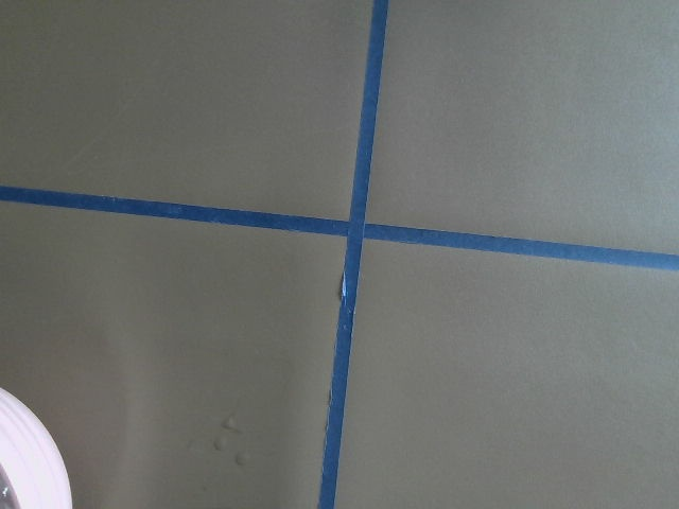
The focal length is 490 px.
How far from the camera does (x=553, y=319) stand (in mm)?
321

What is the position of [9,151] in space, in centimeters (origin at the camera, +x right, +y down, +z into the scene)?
(-22.3, -6.8, 32.8)

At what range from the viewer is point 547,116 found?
0.326 m

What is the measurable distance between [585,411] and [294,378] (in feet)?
0.626

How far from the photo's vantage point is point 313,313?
322 millimetres

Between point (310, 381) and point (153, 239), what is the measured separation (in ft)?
0.459

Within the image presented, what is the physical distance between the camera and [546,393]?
320 mm

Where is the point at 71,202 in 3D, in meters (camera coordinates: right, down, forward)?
(-0.179, -0.034, 0.327)

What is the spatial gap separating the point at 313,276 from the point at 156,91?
0.163 metres

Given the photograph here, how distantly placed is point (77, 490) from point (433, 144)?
0.325 meters

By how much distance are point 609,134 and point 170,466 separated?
362mm

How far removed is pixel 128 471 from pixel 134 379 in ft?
0.196

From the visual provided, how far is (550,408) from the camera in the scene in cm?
31.9

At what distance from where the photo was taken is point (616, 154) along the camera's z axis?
1.065 ft

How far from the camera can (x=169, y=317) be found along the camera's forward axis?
32.3 cm

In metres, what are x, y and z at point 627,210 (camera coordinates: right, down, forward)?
(0.189, -0.028, 0.323)

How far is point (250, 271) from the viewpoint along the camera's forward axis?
324mm

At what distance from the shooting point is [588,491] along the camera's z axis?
31.7cm
